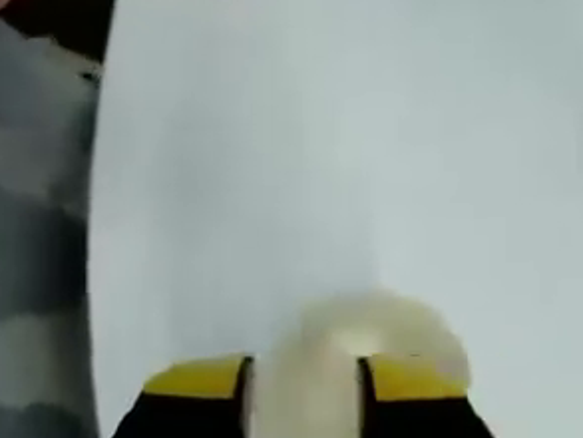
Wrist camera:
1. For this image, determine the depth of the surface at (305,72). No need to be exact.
29cm.
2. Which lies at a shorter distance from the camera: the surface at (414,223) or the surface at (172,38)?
The surface at (414,223).
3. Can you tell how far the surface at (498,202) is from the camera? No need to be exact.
26cm.
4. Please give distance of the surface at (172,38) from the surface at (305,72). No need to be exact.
11cm.
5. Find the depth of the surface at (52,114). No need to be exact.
26cm.
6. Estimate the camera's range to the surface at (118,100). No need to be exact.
28cm.
